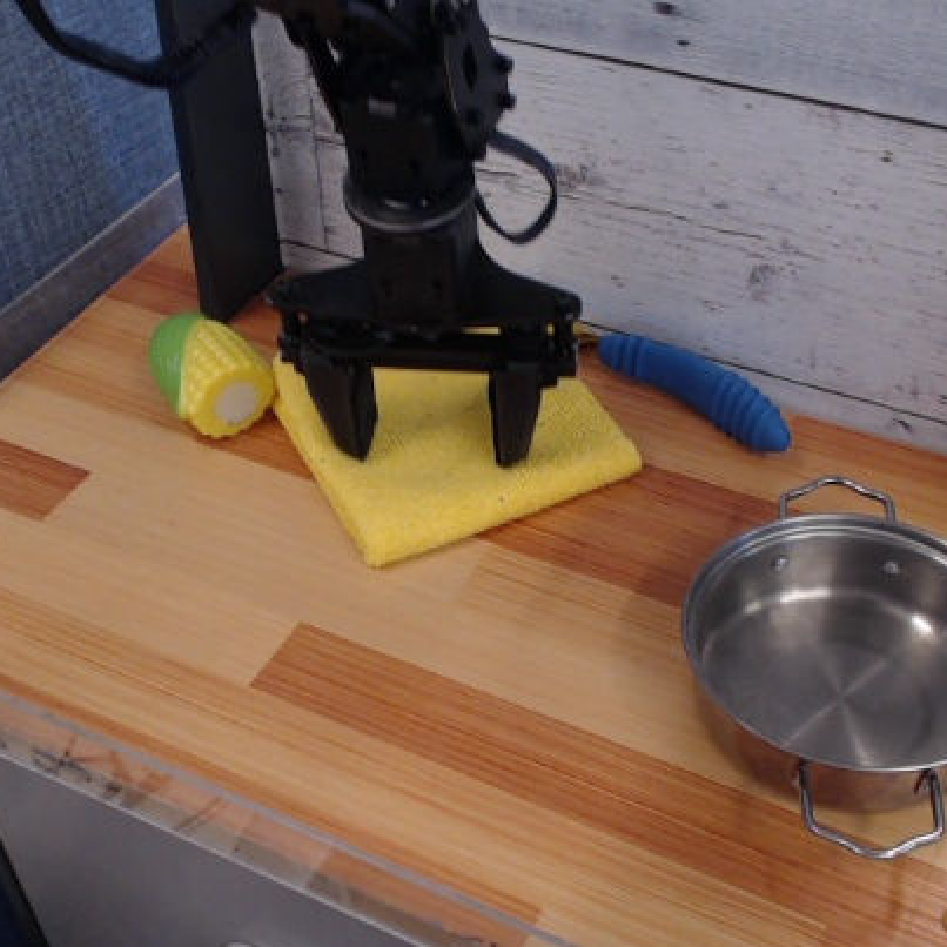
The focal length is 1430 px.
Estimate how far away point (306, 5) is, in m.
0.34
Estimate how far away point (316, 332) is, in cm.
47.5
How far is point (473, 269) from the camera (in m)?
0.47
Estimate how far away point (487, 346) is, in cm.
47.3
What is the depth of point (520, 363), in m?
0.46
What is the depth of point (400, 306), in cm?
45.3
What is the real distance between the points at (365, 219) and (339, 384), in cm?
7.5
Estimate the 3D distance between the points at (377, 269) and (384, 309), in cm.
1.7
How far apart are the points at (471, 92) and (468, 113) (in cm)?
0.6
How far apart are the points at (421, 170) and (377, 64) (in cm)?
3.3
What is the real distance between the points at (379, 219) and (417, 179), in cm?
1.7
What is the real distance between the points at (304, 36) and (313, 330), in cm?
11.1
